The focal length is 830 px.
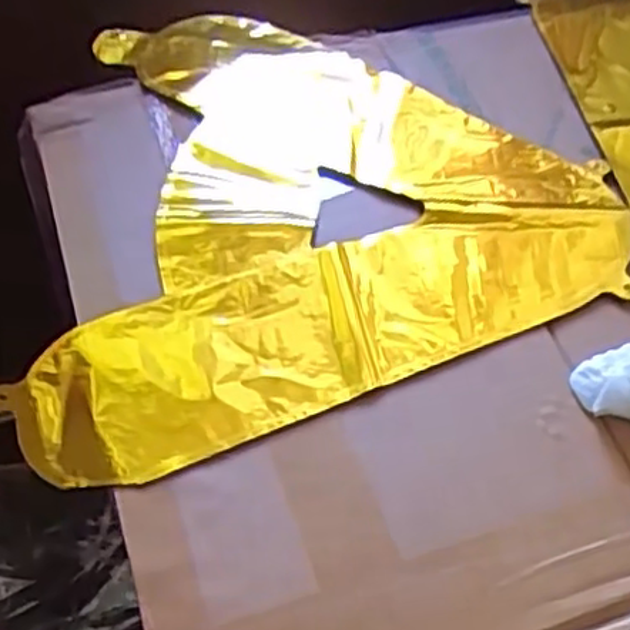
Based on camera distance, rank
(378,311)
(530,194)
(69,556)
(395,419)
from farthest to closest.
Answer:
1. (69,556)
2. (530,194)
3. (378,311)
4. (395,419)

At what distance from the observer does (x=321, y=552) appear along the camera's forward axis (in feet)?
1.260

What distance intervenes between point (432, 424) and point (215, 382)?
0.117 metres

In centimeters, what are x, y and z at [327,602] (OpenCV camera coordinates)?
(0.5, 13.2, 36.8)

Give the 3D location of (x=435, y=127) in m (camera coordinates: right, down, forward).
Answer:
(0.084, -0.125, 0.592)

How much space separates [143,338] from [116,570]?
527 millimetres

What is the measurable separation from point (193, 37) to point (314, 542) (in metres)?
0.440

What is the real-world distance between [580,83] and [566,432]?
1.062 ft

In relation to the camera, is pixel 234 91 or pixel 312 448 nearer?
pixel 312 448

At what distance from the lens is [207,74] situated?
24.99 inches

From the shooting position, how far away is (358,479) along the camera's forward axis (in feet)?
1.349

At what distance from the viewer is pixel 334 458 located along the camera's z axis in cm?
42.0

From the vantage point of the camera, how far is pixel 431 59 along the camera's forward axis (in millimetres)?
662

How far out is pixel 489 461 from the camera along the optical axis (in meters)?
0.413

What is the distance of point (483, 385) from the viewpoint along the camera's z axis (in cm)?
44.5

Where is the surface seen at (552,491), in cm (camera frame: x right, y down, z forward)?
(12.0, 8.9, 40.4)

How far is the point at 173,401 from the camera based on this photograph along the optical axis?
17.36 inches

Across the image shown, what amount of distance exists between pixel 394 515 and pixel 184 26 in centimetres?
45.1

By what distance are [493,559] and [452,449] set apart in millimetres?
63

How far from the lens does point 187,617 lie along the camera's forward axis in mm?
367

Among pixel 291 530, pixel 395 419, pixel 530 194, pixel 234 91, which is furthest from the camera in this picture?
pixel 234 91

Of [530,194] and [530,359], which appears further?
[530,194]

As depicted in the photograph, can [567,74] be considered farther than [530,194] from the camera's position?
Yes
